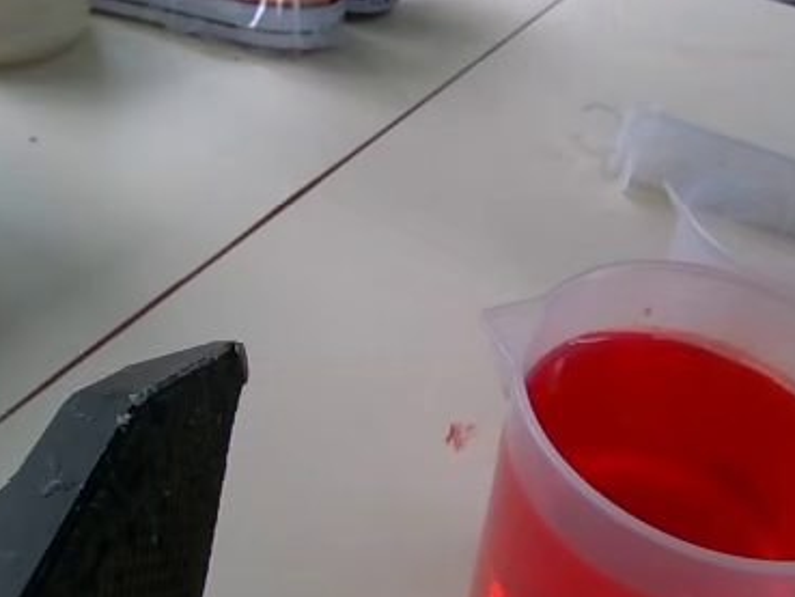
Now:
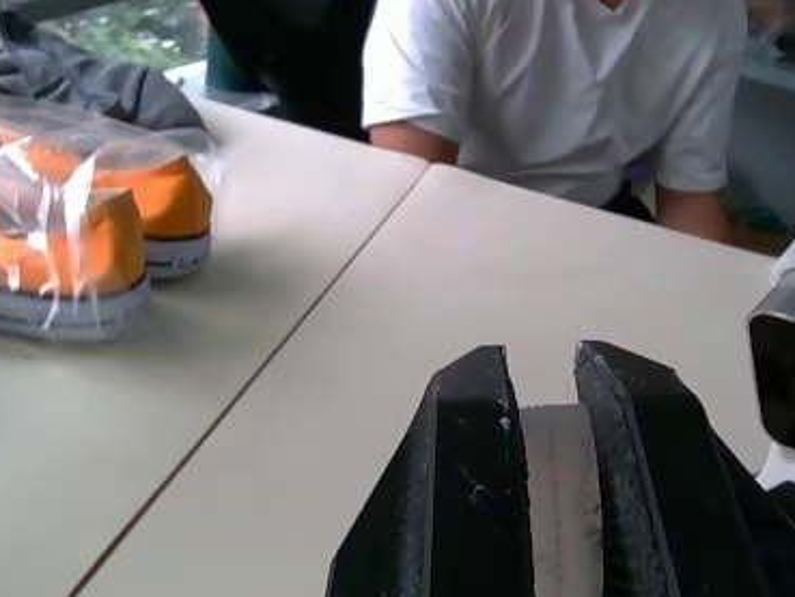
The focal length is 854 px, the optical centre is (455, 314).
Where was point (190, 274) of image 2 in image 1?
[380, 13]
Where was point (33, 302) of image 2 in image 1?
[242, 6]
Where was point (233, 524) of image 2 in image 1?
[407, 194]
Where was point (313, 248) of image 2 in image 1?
[497, 8]
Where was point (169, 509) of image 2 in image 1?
[351, 176]
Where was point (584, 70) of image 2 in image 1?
out of view
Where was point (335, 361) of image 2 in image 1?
[510, 92]
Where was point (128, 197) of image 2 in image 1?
out of view
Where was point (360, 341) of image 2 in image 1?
[536, 81]
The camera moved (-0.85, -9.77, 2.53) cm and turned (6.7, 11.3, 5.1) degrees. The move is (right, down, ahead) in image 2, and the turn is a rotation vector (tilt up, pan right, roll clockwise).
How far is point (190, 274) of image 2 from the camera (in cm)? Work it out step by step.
In image 1: (380, 13)
Lens distortion: small
With the camera's turn undone = (380, 13) rotated by (-6.7, -11.3, -5.1) degrees = (188, 127)
Disparity in y = 127 − 274 = -147 px
Pixels from centre = 127 − 314 = -187 px
Depth = (focal length × move down − pixels from centre × move ahead) ÷ disparity = (854 × (-9.77) − (-187) × 2.53) ÷ (-147) = (-8343.58 − (-473.11)) ÷ (-147) = -7870.47 ÷ (-147) = 53.5 cm
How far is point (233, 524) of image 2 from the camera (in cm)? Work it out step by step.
In image 1: (407, 194)
Lens distortion: small
With the camera's turn undone = (407, 194) rotated by (-6.7, -11.3, -5.1) degrees = (229, 305)
Disparity in y = 305 − 524 = -219 px
Pixels from centre = 305 − 314 = -9 px
Depth = (focal length × move down − pixels from centre × move ahead) ÷ disparity = (854 × (-9.77) − (-9) × 2.53) ÷ (-219) = (-8343.58 − (-22.77)) ÷ (-219) = -8320.81 ÷ (-219) = 38.0 cm
